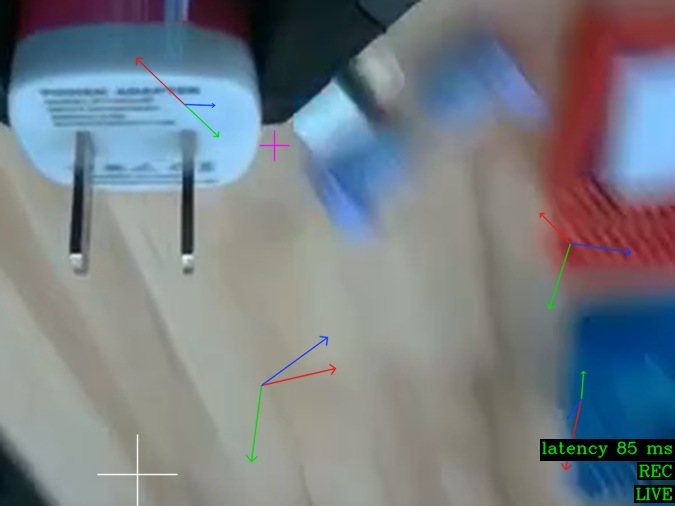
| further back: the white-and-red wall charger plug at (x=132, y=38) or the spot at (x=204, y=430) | The spot at (x=204, y=430). |
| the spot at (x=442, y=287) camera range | 0.432 meters. |
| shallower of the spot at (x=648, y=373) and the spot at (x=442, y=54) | The spot at (x=442, y=54). |
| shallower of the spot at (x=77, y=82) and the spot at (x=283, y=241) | The spot at (x=77, y=82). |
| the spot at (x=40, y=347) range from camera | 0.432 meters. |
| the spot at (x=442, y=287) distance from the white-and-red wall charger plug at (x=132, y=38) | 0.367 meters. |
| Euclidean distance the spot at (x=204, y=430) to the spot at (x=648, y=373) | 0.263 meters. |
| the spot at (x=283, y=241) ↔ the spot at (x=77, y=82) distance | 0.326 meters. |
